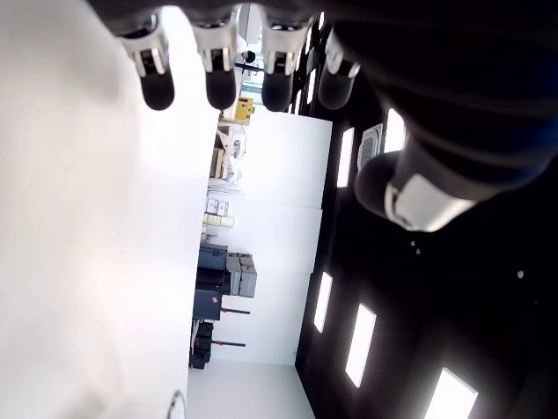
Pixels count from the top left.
Input: What's the distance between pixel 266,217 and pixel 298,187 (m)?
Output: 0.43
Input: What's the distance between pixel 290,269 and pixel 319,231 (m)?
Output: 0.48
Input: What's the distance between pixel 320,213 and pixel 273,220 (m)?
Output: 0.47
Input: Please report the distance between the lens and pixel 266,217. I need it in m.
Output: 3.60
Input: Is distance camera to pixel 319,231 smaller than 6 m? Yes or no?
Output: Yes.
Input: Distance from camera to pixel 320,213: does it exceed 3 m? Yes or no?
Output: Yes.
Input: Range to pixel 273,220 (m)?
Output: 3.61
